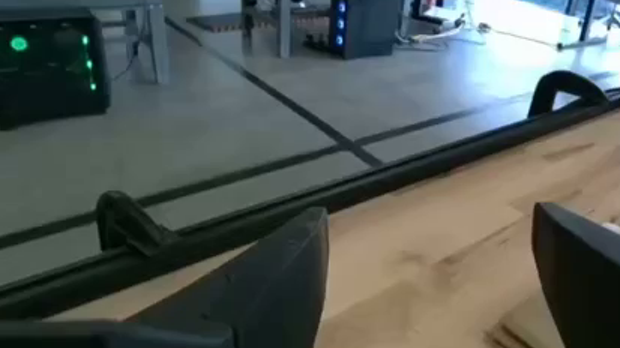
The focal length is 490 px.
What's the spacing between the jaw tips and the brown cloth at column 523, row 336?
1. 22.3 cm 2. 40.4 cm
1. 22.3 cm
